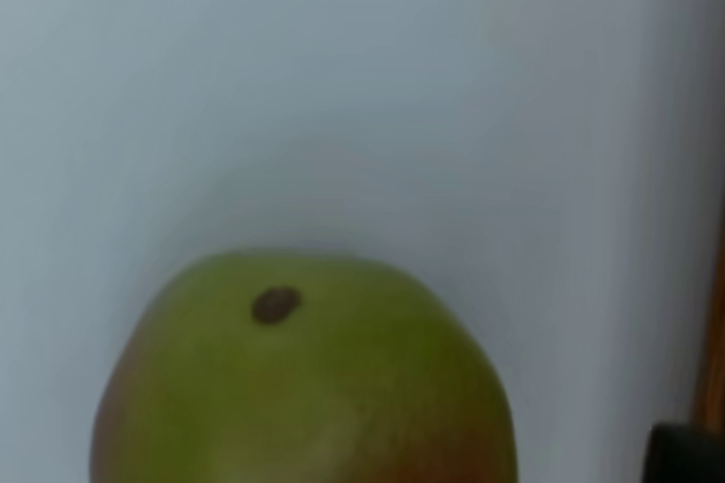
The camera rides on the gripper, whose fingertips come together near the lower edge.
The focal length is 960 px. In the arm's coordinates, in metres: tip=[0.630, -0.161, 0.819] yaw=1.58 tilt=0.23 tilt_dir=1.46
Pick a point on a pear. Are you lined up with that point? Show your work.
Pear: pixel (304, 432)
Going straight down, the gripper lands at: (227, 363)
Error right in the image ≈ 0.009 m
Error up in the image ≈ -0.006 m
Image right, in the arm's axes = (cos(yaw), sin(yaw)) = (cos(1.58), sin(1.58)) = (-0.009, 1.000)
Image up, in the arm's axes = (-sin(yaw), cos(yaw)) = (-1.000, -0.009)
Move = error right × image right + error up × image up = 0.009 × (-0.009, 1.000) + (-0.006) × (-1.000, -0.009) = (0.006, 0.009) m
Target = tip + move = (0.630, -0.161) + (0.006, 0.009) = (0.636, -0.152) m
Distance to move = √(0.006² + 0.009²) = 0.011 m
Lined up (within 0.02 m)? 0.011 < 0.02, so yes
